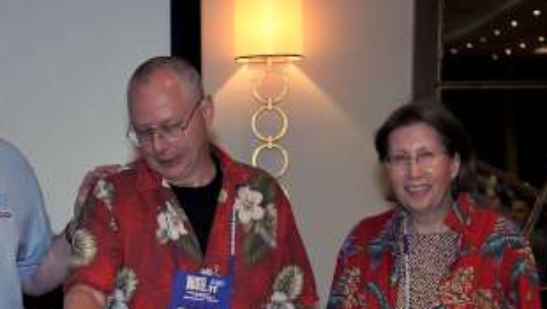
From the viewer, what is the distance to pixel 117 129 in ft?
12.2

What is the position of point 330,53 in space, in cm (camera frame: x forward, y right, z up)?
(376, 22, 39)

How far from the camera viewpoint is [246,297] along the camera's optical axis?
2.23 meters

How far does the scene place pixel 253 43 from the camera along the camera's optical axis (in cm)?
353

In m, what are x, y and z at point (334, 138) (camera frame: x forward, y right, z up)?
(3.76, 0.24, 0.06)

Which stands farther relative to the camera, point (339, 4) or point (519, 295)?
point (339, 4)

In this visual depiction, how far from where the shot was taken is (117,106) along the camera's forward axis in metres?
3.71

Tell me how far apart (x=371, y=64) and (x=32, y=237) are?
174cm

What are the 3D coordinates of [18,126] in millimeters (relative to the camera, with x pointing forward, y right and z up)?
(3694, -966, 106)

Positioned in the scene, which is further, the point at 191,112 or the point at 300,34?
the point at 300,34

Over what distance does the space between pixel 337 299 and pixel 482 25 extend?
1.87 meters

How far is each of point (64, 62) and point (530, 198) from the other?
1.92 m

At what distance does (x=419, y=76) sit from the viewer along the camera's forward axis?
3.77 m

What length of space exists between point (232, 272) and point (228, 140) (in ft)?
5.11

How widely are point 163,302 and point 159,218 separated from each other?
194 mm

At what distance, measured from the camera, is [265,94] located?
3741 millimetres

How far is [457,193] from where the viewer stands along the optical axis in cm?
236

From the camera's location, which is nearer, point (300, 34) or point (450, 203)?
point (450, 203)

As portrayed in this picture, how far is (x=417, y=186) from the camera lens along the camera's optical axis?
7.43 feet

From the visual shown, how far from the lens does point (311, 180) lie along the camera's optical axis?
3.76 meters

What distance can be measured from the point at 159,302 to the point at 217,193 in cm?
30
